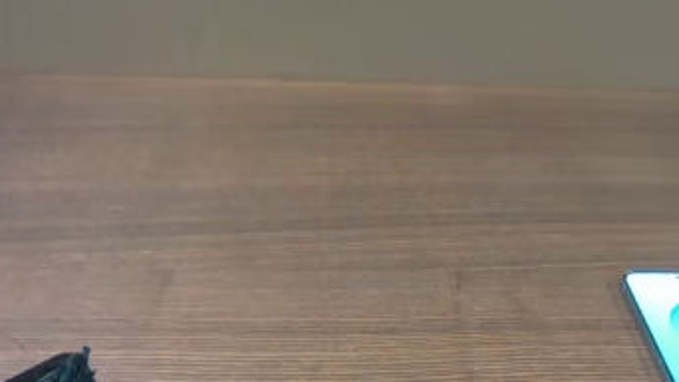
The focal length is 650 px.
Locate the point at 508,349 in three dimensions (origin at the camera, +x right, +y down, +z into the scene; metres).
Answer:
(0.089, 0.083, 0.335)

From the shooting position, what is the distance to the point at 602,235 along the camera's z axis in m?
0.417

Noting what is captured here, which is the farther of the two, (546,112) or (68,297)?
(546,112)

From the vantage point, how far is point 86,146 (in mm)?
519

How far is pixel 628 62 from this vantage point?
0.615m

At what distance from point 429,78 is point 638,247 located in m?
0.289

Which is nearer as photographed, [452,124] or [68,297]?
[68,297]

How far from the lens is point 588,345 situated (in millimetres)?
335

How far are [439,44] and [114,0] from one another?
0.978 feet

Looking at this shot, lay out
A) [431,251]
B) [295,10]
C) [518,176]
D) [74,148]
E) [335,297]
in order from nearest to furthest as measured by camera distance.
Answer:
[335,297] < [431,251] < [518,176] < [74,148] < [295,10]

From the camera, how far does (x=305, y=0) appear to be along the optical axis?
1.939ft

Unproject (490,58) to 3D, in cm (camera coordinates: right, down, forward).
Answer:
(14.8, -13.0, 61.6)

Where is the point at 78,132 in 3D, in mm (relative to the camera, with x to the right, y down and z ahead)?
(-206, -48, 538)

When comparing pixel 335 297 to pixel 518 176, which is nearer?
pixel 335 297

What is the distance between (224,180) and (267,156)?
4.6 cm

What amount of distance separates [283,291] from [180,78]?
32.5 centimetres

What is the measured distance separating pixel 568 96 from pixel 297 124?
0.265 m

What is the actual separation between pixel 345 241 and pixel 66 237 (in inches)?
6.77

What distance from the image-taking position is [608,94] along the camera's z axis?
611mm

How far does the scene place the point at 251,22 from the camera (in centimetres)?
60.4

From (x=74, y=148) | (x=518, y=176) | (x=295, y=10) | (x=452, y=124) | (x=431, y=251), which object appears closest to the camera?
(x=431, y=251)

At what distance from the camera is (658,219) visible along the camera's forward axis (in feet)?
1.420

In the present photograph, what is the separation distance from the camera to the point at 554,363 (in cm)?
32.5
